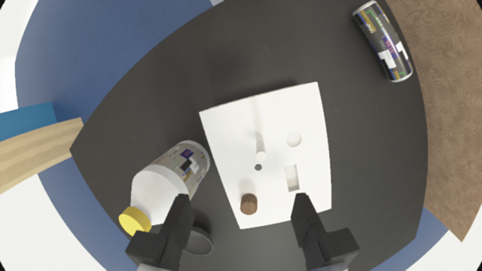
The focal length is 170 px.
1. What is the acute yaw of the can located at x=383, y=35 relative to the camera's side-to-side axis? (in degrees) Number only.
53
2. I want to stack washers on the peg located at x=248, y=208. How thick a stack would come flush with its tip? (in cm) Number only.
2
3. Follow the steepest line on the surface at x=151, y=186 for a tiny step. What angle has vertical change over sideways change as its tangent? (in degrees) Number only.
57
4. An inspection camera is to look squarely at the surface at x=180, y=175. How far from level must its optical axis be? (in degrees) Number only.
0
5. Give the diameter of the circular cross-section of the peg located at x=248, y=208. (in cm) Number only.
2
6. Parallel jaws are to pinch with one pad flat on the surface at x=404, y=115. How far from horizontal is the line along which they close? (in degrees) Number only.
90
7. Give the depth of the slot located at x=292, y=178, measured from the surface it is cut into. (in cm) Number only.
1
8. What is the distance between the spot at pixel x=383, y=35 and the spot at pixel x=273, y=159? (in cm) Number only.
25
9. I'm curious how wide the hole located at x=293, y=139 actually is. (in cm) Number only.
2
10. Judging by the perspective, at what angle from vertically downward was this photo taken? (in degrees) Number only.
15
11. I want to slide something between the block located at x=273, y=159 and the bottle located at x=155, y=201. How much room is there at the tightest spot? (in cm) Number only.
3
